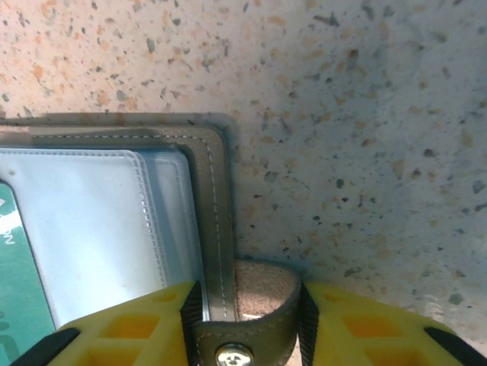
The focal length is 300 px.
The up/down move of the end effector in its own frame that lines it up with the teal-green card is 2 cm down.
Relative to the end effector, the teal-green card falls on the left.
